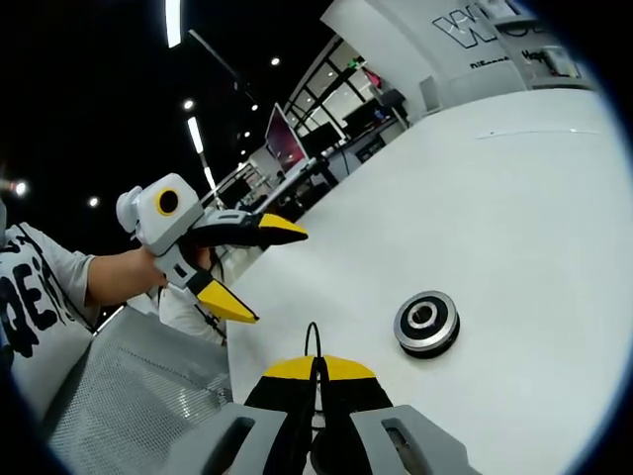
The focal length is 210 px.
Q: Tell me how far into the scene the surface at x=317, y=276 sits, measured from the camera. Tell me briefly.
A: Depth: 276 millimeters.
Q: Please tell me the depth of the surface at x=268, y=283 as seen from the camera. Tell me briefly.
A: About 375 millimeters.
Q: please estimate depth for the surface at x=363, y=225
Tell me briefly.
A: Approximately 307 millimeters.
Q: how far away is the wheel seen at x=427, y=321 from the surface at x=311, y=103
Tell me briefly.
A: Approximately 4827 millimeters.
